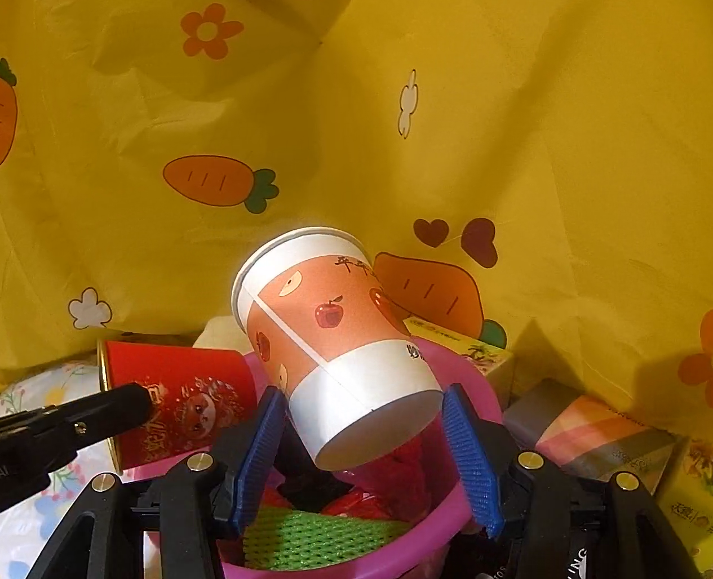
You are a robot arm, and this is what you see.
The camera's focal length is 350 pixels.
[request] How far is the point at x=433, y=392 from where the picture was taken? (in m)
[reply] The point at x=433, y=392 sits about 0.11m away.
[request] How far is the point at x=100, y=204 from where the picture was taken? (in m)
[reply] The point at x=100, y=204 sits about 0.37m away.
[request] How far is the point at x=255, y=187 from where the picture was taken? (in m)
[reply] The point at x=255, y=187 sits about 0.48m away.
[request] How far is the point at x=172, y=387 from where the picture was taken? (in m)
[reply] The point at x=172, y=387 sits about 0.14m away.
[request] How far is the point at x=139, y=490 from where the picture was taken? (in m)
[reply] The point at x=139, y=490 sits about 0.06m away.
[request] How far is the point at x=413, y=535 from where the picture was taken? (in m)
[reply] The point at x=413, y=535 sits about 0.12m away.
